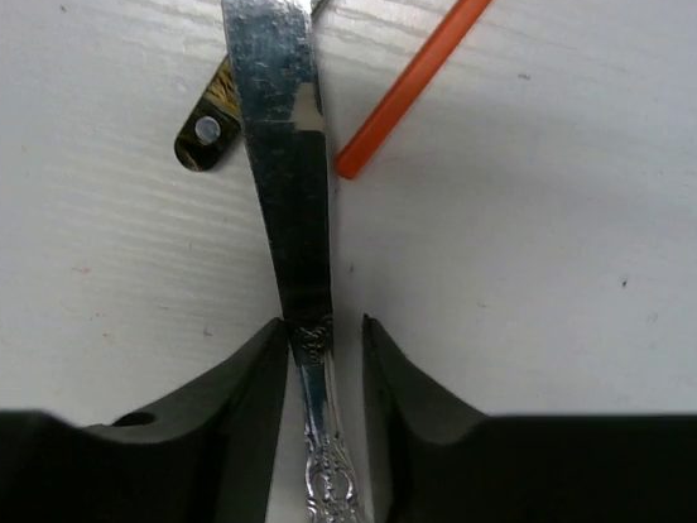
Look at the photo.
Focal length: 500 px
| camera-to-spot at (255, 81) distance | 11cm |
| the spot at (629, 22) distance to camera | 12cm |
| distance camera to the spot at (597, 279) | 15cm |
| farthest of the spot at (58, 222) and the spot at (303, 489) | the spot at (303, 489) |
| viewer distance to the spot at (174, 276) | 14cm |
| depth of the spot at (629, 315) | 15cm |
| line length the spot at (58, 222) to the spot at (303, 489) | 12cm |
| the spot at (255, 81) distance from the spot at (597, 279) | 11cm |
